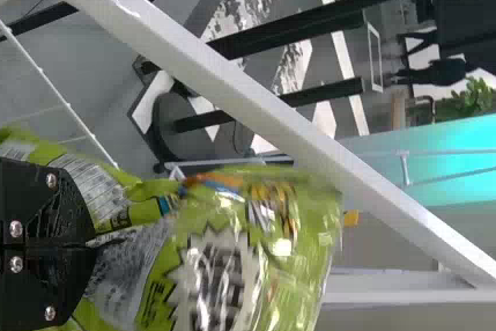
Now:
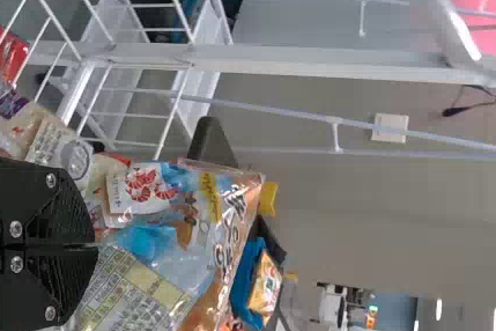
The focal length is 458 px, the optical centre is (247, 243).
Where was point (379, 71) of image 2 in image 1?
[397, 295]
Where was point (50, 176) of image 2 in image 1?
on the gripper
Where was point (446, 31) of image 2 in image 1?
[457, 260]
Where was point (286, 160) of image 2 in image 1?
[352, 313]
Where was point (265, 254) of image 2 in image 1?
out of view
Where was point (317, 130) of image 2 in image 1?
hidden
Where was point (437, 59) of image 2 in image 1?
[458, 281]
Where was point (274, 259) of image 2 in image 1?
out of view
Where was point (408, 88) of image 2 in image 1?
[468, 227]
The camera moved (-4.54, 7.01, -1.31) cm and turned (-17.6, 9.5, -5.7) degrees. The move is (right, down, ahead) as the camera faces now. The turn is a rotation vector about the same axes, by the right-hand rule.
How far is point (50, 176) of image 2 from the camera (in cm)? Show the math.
Same point in image 1: it moves with the camera, so can't triangulate
Estimated depth ≈ 14.9 cm
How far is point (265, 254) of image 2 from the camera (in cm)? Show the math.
Same point in image 1: out of view, so can't triangulate
Estimated depth ≈ 142.4 cm
